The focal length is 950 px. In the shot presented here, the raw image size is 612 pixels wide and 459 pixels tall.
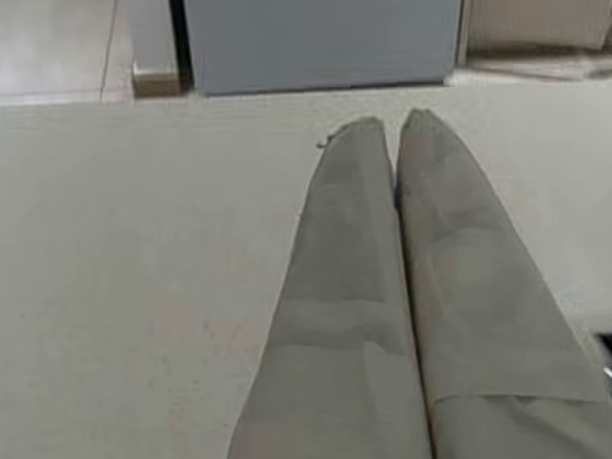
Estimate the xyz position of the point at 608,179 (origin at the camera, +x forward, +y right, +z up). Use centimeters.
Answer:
(75.6, 24.1, 4.0)

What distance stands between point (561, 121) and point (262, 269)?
304mm

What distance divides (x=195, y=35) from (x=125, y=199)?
4.898ft

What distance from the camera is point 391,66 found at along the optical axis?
2257 mm

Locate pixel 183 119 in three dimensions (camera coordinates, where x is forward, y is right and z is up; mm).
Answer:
(824, -105, 95)

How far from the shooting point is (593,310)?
2.153ft

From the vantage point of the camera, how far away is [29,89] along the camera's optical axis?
2371mm

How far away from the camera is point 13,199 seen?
747 millimetres

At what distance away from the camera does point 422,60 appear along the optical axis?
2268mm

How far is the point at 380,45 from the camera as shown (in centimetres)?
222.4

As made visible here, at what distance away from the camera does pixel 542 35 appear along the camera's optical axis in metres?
2.265

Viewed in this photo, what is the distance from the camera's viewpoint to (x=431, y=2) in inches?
84.65

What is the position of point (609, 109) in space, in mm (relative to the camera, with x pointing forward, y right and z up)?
(823, 265, 104)

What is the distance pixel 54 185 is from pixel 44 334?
0.511 feet

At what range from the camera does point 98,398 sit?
2.000 ft
